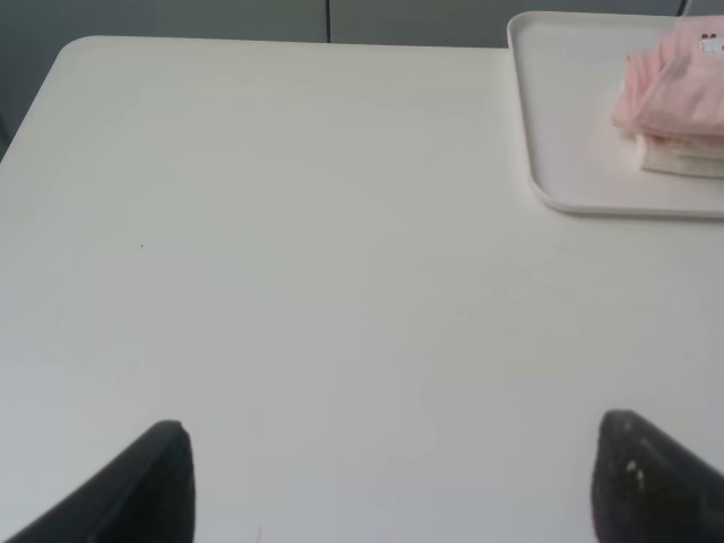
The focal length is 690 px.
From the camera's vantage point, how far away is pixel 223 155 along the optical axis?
1.814ft

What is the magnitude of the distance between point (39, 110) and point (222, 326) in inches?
10.84

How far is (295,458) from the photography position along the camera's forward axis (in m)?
0.40

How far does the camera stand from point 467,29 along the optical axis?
75.5 cm

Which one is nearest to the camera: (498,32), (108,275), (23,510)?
(23,510)

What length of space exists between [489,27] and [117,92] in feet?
1.30

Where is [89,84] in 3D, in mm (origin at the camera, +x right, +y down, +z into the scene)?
(-235, -159, 601)

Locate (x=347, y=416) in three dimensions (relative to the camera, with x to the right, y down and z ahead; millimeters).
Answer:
(-8, 89, 415)

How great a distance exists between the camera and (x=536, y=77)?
2.078 feet

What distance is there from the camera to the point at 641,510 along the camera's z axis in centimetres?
9.6

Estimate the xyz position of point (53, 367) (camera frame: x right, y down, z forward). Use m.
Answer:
(-0.189, 0.061, 0.427)

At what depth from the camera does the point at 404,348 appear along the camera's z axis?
0.45 meters

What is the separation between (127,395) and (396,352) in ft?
0.55

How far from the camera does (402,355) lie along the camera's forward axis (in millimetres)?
443

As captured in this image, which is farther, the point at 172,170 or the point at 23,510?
the point at 172,170

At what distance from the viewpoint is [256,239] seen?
1.639ft

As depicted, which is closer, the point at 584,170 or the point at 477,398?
the point at 477,398

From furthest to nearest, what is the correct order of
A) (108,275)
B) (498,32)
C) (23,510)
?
1. (498,32)
2. (108,275)
3. (23,510)

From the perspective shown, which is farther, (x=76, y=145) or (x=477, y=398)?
(x=76, y=145)

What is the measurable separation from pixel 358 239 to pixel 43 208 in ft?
0.76

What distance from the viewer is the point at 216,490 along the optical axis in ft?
1.25

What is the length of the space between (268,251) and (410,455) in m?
0.18

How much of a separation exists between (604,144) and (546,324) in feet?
0.65
